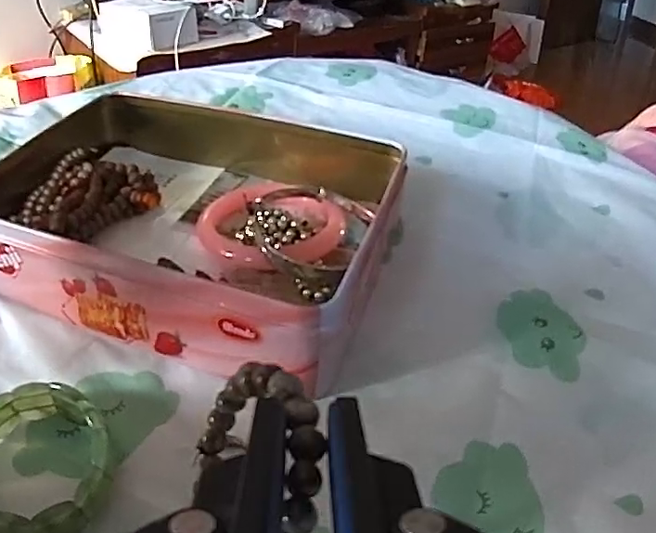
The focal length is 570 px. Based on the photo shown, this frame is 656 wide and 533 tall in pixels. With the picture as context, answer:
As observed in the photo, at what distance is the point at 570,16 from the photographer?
3.10m

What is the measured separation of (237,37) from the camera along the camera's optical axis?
4.028ft

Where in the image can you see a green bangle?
(35, 463)

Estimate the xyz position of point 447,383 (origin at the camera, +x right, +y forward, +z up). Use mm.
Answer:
(51, 234, -49)

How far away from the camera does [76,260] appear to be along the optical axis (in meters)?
0.22

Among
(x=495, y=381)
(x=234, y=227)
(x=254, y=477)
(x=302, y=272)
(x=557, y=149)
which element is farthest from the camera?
(x=557, y=149)

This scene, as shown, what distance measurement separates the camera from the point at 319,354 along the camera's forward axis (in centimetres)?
20.9

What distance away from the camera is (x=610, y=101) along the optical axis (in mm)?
2584

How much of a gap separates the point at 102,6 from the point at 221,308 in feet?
4.06

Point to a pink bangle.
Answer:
[271,222]

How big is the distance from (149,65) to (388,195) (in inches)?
40.66

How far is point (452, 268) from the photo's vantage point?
0.978 feet

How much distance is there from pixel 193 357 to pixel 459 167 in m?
0.24

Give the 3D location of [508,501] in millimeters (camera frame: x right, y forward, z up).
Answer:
(67, 188, -86)

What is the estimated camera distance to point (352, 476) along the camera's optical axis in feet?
0.28

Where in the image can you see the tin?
[147, 301]

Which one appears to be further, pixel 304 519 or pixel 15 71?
pixel 15 71

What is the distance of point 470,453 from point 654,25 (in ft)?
17.07

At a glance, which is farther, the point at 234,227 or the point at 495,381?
the point at 234,227

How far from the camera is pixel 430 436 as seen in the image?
211mm
